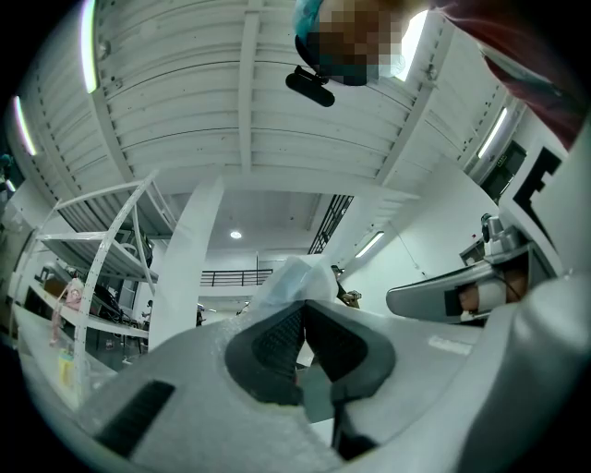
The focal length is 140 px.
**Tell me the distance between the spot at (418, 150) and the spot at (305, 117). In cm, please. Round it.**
Just about 195 cm.

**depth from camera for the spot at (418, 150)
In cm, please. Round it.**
About 169 cm from the camera.

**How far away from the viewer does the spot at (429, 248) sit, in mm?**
I'd estimate 2254 mm.

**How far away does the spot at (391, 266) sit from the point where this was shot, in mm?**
About 3241 mm from the camera.

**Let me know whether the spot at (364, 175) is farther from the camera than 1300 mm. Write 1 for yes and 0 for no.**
1

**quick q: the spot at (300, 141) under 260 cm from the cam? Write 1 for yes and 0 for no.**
1

